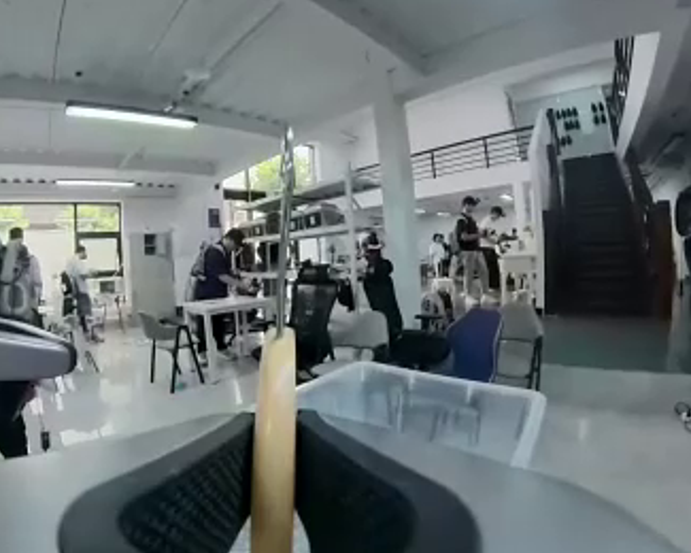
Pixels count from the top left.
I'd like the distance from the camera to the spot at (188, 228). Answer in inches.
208.6 in

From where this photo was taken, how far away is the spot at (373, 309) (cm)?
254.8 cm

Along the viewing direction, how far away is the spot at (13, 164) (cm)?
267.8 cm

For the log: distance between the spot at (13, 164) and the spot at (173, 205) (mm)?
2707 mm

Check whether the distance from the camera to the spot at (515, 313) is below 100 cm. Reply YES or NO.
NO

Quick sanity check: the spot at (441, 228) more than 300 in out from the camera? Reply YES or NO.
YES

